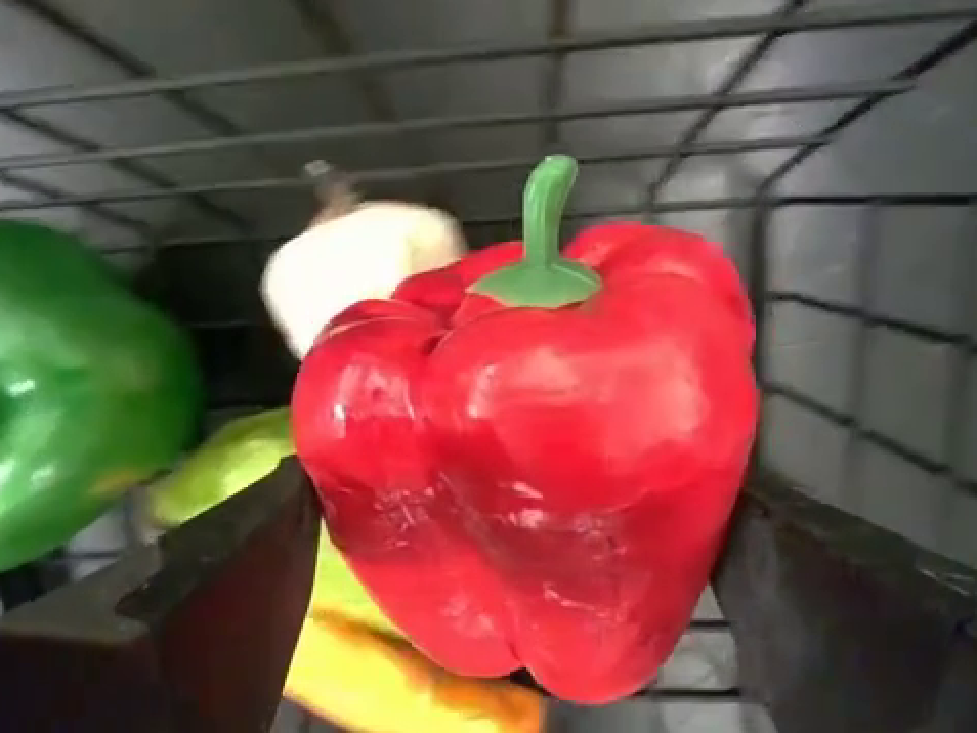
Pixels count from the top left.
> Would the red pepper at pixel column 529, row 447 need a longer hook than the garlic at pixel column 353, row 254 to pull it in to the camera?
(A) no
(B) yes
(A) no
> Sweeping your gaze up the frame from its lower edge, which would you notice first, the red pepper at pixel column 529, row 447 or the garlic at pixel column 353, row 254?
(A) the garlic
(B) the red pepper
(B) the red pepper
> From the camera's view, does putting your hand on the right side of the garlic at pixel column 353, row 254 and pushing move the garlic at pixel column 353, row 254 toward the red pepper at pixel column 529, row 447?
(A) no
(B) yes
(A) no
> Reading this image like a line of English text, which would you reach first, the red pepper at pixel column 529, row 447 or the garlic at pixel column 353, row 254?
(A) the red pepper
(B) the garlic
(B) the garlic
